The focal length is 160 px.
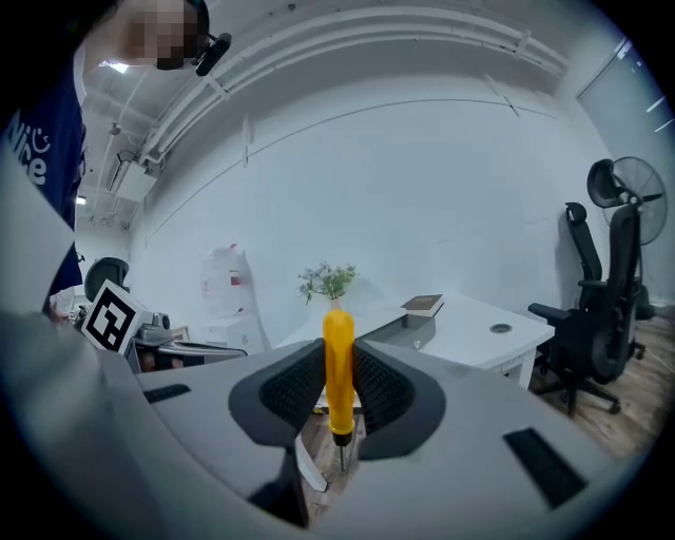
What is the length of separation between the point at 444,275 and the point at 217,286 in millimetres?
1410

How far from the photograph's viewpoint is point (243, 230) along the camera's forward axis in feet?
3.831

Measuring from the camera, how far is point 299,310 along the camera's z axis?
102.4 cm

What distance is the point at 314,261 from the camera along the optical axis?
1.001 metres

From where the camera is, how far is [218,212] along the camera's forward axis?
1.261 meters

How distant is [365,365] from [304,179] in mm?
1185

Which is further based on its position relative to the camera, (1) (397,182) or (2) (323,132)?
(2) (323,132)

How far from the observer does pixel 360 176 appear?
0.933 meters

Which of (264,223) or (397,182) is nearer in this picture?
(397,182)

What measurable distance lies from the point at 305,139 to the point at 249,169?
56.2cm

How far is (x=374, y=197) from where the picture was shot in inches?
35.79

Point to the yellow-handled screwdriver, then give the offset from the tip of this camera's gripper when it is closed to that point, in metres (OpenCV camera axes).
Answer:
[340,384], offset (0.008, 0.030, -0.011)

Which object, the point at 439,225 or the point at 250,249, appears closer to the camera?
the point at 439,225

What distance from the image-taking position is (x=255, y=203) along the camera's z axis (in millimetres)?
1141

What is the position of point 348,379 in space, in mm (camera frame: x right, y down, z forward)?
(7, 79, 96)

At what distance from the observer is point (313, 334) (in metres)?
0.715

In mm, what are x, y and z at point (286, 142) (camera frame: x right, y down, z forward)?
(-432, -1005, 1090)

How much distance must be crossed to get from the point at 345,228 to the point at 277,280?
1.911 feet
